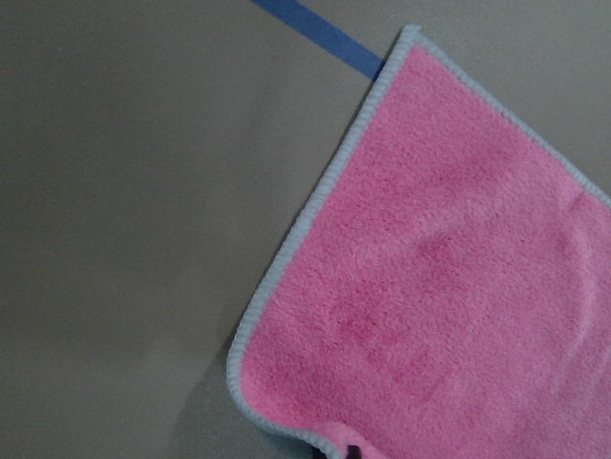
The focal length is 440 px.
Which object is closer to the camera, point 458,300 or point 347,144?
point 347,144

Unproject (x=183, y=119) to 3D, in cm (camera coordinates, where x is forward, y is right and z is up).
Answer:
(16.5, -4.5, 4.2)

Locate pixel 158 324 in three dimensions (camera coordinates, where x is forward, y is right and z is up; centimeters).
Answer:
(16.9, -5.6, -3.6)

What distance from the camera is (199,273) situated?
0.17 metres

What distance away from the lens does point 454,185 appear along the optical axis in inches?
8.09

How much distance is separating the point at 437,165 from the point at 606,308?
0.14m

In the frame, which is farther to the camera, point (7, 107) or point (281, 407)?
point (281, 407)

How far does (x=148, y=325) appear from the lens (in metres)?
0.17

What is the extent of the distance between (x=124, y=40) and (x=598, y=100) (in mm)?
234

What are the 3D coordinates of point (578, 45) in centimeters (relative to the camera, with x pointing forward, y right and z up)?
(22.7, 14.0, 9.6)

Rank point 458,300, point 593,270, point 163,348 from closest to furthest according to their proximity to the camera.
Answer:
point 163,348 → point 458,300 → point 593,270

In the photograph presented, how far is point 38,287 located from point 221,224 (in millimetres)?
67

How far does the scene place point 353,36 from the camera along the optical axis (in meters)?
0.18

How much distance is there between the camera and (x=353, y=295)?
194 mm

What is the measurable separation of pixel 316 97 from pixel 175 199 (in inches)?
2.76

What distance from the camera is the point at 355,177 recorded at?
0.19 metres

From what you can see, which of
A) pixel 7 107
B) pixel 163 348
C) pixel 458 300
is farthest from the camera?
pixel 458 300

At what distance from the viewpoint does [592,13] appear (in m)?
0.23

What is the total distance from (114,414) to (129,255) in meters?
0.06

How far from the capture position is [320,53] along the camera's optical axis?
0.591 ft

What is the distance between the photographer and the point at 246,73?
0.17m

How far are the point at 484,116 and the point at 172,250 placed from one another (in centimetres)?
15.4

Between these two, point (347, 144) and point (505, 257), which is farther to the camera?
point (505, 257)
